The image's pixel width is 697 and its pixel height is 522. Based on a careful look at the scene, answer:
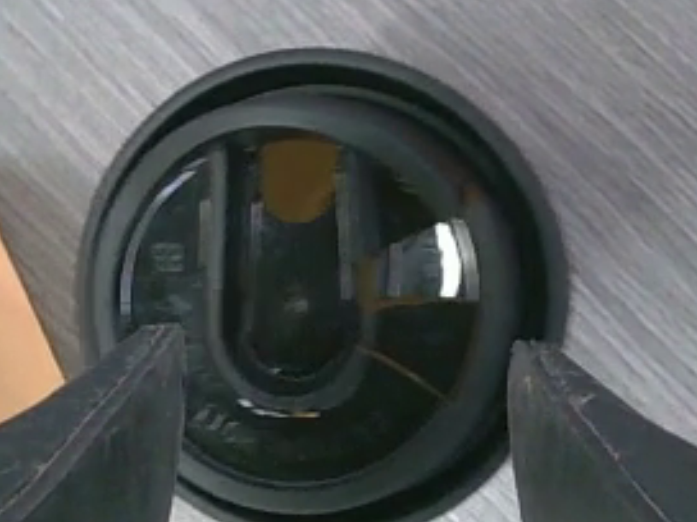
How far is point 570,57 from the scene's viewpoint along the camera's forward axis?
272mm

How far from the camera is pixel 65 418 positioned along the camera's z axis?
10.7cm

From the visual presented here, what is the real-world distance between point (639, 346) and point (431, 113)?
13.0 centimetres

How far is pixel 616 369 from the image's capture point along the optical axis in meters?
0.274

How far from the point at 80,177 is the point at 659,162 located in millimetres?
169

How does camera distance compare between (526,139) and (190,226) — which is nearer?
(190,226)

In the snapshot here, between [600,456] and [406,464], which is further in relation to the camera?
[406,464]

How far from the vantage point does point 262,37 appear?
29.1 centimetres

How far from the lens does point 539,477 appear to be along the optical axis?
0.402ft

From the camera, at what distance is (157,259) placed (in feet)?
0.566

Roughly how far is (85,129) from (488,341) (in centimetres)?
18.2

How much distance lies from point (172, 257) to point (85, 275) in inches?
0.74

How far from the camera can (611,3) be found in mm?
269

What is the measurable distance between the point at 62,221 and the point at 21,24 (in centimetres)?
6.2

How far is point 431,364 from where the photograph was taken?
0.536ft

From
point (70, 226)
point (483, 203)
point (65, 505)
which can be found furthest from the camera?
point (70, 226)

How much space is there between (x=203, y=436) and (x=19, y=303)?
0.503ft

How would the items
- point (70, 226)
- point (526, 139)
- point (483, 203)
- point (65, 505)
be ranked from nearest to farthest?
point (65, 505) → point (483, 203) → point (526, 139) → point (70, 226)

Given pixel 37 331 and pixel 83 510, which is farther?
pixel 37 331

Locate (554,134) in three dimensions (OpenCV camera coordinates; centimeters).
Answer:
(5.7, -3.5, 27.4)

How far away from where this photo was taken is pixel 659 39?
0.876ft

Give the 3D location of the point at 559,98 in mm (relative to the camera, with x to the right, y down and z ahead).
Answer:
(58, -45, 274)

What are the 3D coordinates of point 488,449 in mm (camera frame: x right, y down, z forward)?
(23, 31, 168)
